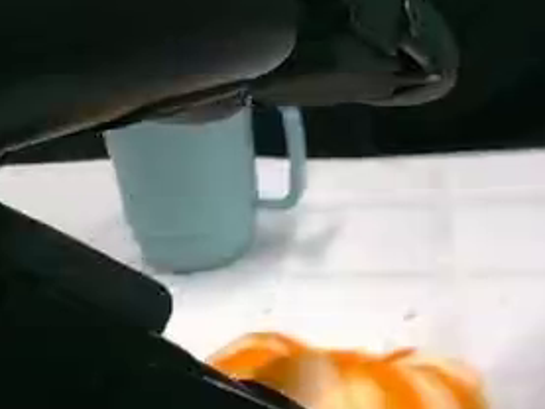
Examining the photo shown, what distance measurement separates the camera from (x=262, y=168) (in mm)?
560

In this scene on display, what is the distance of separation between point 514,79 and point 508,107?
27mm

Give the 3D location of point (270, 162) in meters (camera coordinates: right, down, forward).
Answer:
(-0.001, -0.030, 0.571)

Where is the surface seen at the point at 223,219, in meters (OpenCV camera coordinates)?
(-0.026, 0.008, 0.413)

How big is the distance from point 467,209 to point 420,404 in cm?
23.6

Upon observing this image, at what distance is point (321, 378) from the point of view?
238mm

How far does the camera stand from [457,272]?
387mm

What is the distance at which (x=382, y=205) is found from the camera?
0.476 metres

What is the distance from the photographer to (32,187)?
0.583 metres

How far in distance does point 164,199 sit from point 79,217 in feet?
0.448

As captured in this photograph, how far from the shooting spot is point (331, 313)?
1.193 ft

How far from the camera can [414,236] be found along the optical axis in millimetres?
430

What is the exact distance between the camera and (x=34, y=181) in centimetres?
59.3

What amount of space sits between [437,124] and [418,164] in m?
0.229

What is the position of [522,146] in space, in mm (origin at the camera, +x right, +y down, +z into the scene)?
(245, -57, 756)

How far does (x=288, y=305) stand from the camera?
37.6 cm

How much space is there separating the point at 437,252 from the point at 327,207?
9.2 cm
